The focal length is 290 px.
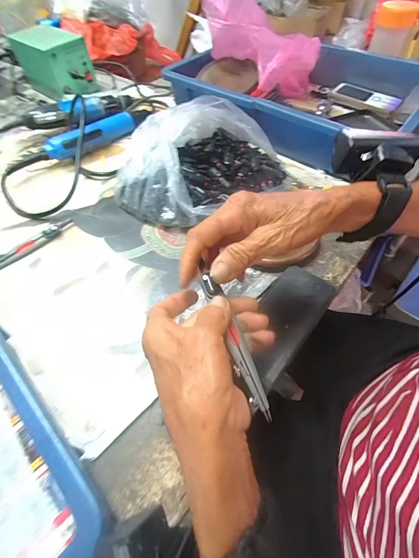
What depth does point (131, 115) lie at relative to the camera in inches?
21.19

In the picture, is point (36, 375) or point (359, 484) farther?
point (36, 375)

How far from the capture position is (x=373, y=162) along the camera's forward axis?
23.7 cm

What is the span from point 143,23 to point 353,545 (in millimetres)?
1214

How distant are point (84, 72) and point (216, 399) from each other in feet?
2.377

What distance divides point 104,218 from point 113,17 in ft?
2.419

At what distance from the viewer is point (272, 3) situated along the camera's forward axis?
0.705 metres

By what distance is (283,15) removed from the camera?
72.9cm

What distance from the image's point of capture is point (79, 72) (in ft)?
1.968

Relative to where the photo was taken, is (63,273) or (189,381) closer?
(189,381)

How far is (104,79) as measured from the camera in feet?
2.260

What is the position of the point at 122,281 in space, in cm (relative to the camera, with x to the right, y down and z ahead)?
(-10.6, 0.3, 35.3)

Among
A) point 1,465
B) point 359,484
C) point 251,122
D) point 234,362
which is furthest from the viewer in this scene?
point 251,122

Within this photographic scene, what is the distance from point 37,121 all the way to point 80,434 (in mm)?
522

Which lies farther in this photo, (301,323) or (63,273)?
(63,273)

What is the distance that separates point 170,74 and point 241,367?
54.4 cm

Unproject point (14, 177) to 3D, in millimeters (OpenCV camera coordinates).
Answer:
(-312, -163, 467)

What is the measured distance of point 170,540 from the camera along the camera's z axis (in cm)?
14.4

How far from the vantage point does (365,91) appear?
1.814 ft

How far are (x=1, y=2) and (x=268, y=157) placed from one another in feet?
3.200

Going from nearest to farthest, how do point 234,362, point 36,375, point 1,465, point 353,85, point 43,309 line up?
point 234,362 < point 1,465 < point 36,375 < point 43,309 < point 353,85

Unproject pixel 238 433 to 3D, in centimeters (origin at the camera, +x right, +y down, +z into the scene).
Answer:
(1.5, 8.2, 15.5)

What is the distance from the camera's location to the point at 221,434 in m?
0.143
